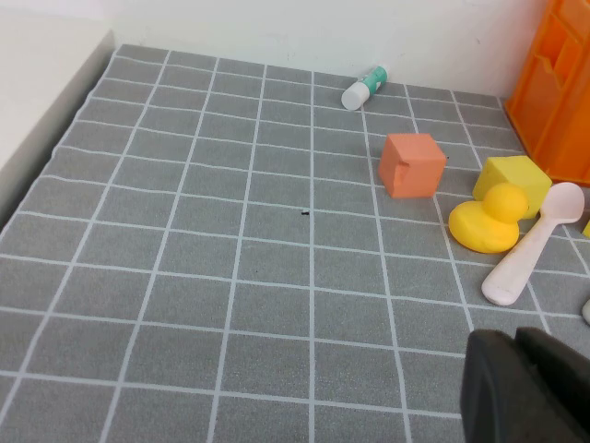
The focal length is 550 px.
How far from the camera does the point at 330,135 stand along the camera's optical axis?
1.732 ft

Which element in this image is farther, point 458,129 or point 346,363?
point 458,129

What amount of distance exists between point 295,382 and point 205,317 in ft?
0.228

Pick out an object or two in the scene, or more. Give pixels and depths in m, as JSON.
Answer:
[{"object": "spoon", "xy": [534, 257], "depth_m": 0.406}]

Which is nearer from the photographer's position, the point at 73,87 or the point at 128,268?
the point at 128,268

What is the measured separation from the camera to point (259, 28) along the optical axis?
0.593m

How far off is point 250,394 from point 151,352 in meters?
0.062

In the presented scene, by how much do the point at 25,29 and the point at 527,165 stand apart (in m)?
0.506

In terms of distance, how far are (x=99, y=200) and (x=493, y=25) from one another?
425 mm

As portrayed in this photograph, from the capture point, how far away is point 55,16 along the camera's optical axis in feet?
1.998

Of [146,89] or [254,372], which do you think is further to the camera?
[146,89]

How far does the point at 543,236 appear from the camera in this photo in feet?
1.397

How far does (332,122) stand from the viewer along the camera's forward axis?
1.794 ft

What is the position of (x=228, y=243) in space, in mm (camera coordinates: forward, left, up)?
(395, 45, -10)

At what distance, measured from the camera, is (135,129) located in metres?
0.489

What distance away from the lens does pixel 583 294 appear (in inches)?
15.68

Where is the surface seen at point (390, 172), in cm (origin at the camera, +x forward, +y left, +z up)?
(46.2, -8.2, 4.7)

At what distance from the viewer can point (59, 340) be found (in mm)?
316
